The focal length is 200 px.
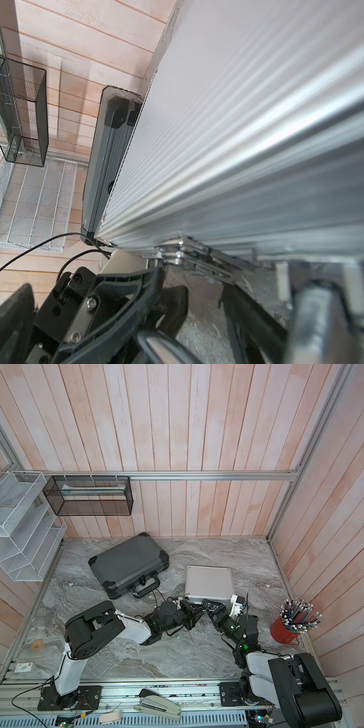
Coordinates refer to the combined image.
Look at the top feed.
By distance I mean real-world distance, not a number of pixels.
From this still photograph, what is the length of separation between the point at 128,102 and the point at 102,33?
255mm

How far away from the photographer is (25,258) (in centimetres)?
64.3

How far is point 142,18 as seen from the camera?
446 mm

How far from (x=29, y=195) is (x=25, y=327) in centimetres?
75.8

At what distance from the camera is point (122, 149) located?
0.363 m

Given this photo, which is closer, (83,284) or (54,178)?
(83,284)

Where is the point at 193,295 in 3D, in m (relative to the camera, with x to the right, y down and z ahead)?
(0.010, 0.115, 0.231)

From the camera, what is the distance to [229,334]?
9.7 cm

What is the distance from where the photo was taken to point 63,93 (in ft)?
1.876

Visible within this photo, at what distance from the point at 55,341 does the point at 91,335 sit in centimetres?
3.8

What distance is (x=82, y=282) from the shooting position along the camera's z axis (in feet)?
0.485

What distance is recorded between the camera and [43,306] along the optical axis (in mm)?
125

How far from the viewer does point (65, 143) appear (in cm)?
76.9

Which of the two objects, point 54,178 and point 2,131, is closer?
point 2,131

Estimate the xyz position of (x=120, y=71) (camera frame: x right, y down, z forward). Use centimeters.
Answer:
(-17.2, -29.0, 54.4)

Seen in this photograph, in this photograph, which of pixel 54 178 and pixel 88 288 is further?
pixel 54 178

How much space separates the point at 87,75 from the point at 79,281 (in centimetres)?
56.3
